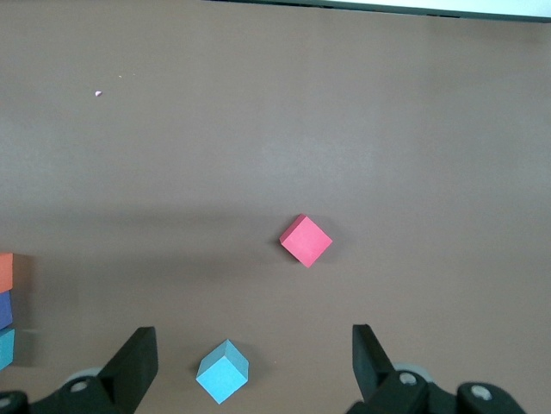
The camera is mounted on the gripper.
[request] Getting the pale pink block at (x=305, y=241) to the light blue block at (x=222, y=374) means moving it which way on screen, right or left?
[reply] left
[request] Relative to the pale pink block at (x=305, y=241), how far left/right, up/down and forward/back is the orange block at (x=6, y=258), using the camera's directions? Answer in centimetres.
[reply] left 49.2 / down 3.1 / forward 1.8
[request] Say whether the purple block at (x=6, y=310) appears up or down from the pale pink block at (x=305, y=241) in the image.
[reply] down
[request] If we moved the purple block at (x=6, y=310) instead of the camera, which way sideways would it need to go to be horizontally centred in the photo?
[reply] right
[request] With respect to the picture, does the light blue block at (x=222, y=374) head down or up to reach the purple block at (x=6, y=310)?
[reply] up
